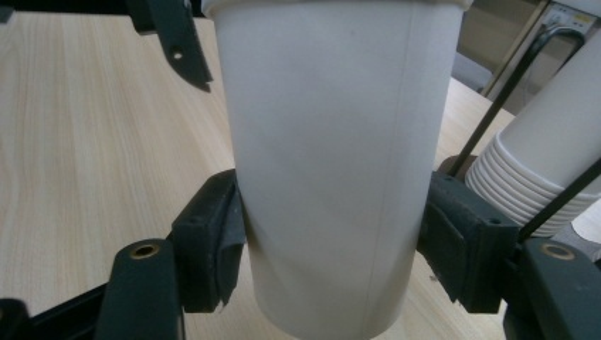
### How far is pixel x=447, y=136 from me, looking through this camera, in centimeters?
32.9

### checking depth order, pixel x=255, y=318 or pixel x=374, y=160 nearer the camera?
pixel x=374, y=160

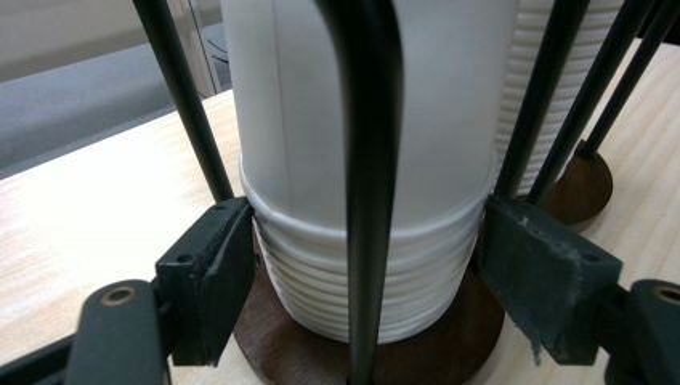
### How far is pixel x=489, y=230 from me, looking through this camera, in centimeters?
9.1

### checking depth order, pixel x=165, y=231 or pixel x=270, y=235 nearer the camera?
pixel x=270, y=235

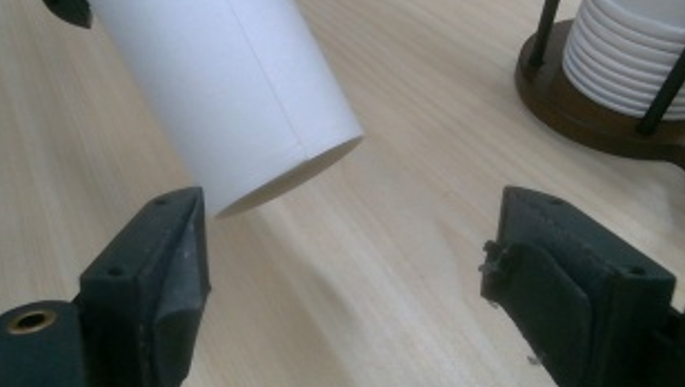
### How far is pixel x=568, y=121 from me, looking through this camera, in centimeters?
23.6

